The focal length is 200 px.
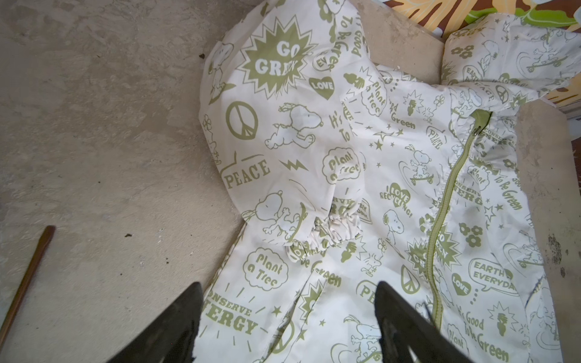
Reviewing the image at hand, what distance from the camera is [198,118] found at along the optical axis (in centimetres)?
21.2

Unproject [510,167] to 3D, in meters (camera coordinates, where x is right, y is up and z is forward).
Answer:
(0.398, 0.020, 0.364)

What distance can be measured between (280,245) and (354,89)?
0.183 metres

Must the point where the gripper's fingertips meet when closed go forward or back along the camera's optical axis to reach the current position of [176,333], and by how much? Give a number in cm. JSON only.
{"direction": "back", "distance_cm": 2.2}

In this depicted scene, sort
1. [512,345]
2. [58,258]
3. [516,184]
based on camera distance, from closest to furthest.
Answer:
[58,258]
[512,345]
[516,184]

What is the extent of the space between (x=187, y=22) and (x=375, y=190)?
0.296 m

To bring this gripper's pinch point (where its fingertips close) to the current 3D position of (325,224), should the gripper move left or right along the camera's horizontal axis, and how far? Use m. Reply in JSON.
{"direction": "right", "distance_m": 0.036}

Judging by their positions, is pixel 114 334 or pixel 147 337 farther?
pixel 114 334

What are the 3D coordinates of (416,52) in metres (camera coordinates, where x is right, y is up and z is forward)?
(0.223, 0.206, 0.354)

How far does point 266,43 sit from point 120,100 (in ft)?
0.481

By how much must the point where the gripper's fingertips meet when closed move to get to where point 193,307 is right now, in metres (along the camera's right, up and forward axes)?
(-0.040, 0.000, -0.010)

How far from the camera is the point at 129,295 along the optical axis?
17.2 centimetres

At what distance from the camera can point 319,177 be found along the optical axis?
18.5cm

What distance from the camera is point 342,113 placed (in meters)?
0.205

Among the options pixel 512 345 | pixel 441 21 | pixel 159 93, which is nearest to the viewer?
pixel 159 93

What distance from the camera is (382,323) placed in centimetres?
8.9

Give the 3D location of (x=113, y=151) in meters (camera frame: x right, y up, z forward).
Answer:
(-0.158, 0.024, 0.183)

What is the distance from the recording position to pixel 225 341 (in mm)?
190

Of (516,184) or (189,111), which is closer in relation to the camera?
(189,111)

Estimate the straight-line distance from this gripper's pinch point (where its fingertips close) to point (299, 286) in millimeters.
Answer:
140

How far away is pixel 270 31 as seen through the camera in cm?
16.3

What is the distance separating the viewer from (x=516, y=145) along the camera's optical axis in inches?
16.57

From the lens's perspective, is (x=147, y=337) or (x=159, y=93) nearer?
(x=147, y=337)

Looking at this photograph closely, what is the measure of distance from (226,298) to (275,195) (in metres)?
0.105

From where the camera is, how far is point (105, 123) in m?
0.184

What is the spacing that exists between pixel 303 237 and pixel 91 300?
7.09 inches

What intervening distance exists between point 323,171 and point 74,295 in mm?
224
